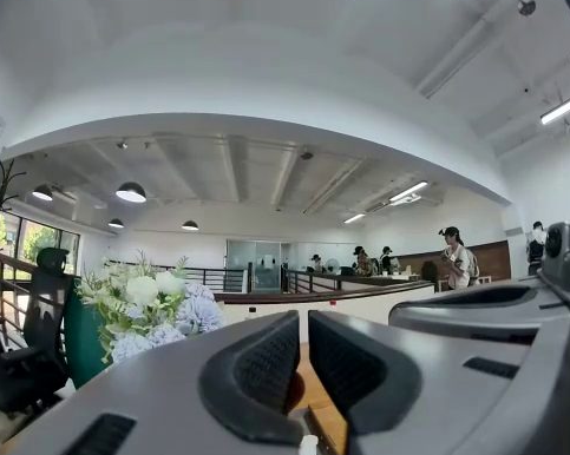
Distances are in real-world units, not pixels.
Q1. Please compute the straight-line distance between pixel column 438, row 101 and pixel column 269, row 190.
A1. 430 cm

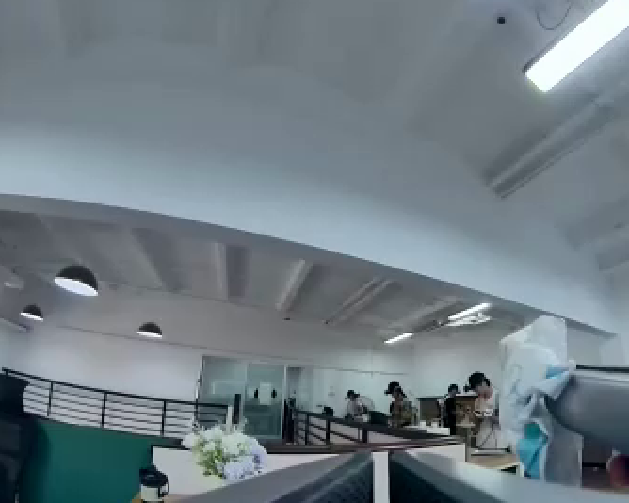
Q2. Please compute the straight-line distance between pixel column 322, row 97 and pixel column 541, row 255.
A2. 278 cm

